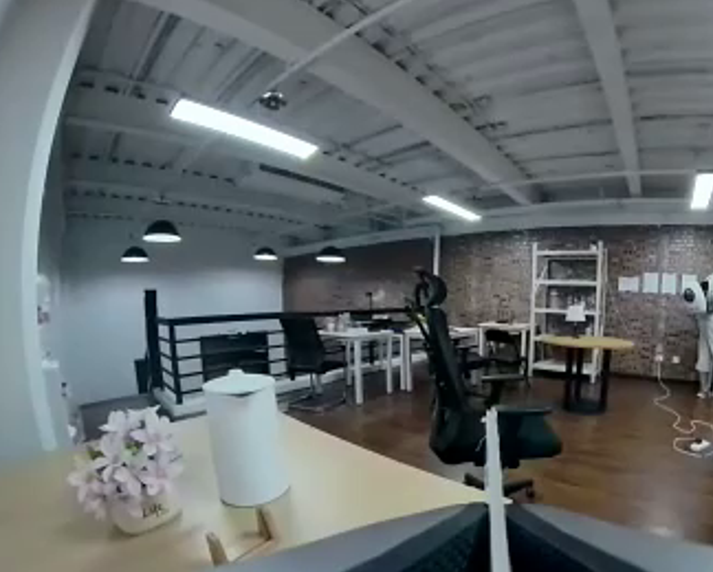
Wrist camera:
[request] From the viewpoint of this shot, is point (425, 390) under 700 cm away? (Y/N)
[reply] Y.
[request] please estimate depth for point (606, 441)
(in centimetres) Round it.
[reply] Roughly 187 cm.
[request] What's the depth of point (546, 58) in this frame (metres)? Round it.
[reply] That's 1.95 m.
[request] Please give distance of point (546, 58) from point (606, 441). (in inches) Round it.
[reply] I'd say 118 in.
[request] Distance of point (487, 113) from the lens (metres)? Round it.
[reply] The camera is 2.85 m from point (487, 113).
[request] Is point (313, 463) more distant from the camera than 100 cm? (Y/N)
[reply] N.
